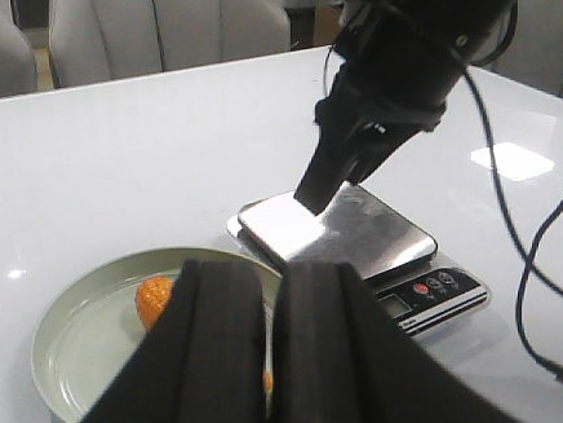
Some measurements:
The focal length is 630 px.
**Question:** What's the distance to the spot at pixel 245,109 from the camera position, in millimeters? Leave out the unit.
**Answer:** 876

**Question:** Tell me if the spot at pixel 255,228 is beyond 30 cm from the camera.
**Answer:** Yes

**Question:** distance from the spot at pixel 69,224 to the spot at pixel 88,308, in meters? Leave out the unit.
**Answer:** 0.151

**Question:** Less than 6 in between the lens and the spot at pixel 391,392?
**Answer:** Yes

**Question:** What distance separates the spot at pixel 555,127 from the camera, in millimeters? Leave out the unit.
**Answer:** 881

